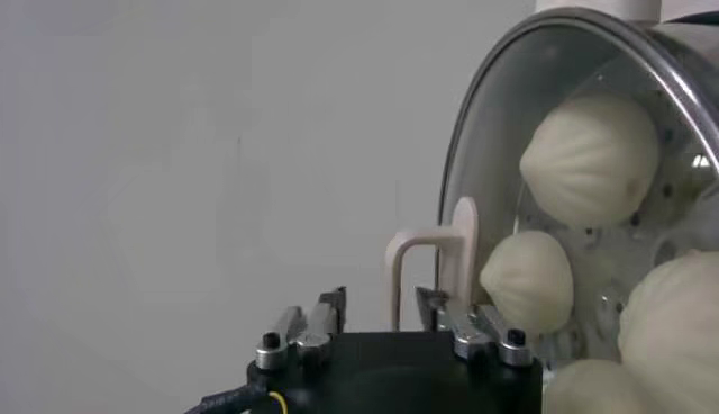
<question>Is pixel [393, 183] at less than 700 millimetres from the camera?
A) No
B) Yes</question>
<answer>B)</answer>
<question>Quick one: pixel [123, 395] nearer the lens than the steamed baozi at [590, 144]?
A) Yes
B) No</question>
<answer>B)</answer>
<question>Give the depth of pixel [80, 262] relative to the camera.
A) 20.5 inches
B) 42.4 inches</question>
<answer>A)</answer>
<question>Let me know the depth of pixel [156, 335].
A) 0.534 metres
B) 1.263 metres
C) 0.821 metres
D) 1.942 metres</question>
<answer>A)</answer>
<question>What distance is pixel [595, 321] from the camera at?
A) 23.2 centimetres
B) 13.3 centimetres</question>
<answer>A)</answer>
